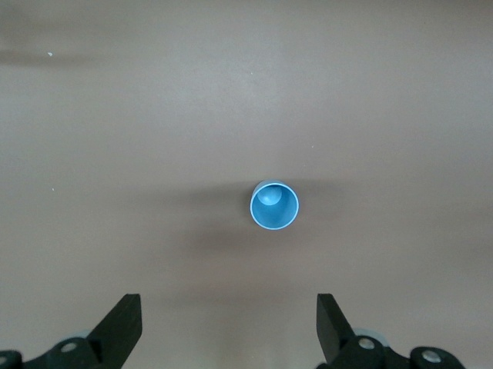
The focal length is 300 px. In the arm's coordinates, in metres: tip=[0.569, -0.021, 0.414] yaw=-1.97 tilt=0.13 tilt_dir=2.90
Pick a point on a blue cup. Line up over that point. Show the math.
Blue cup: pixel (274, 204)
Where the gripper would land: (238, 173)
Offset right in the picture ~ 0.067 m
Offset up in the picture ~ -0.059 m
Picture right, in the arm's axes = (cos(yaw), sin(yaw)) = (cos(-1.97), sin(-1.97)) = (-0.389, -0.921)
Picture up, in the arm's axes = (-sin(yaw), cos(yaw)) = (0.921, -0.389)
Move = offset right * picture right + offset up * picture up = 0.067 * (-0.389, -0.921) + (-0.059) * (0.921, -0.389) = (-0.080, -0.039) m
Goal = tip + move = (0.569, -0.021) + (-0.080, -0.039) = (0.489, -0.060) m
Length of the move = sqrt((-0.080)**2 + (-0.039)**2) = 0.089 m
Lined up before moving (within 0.02 m)? 0.089 >= 0.02, so no
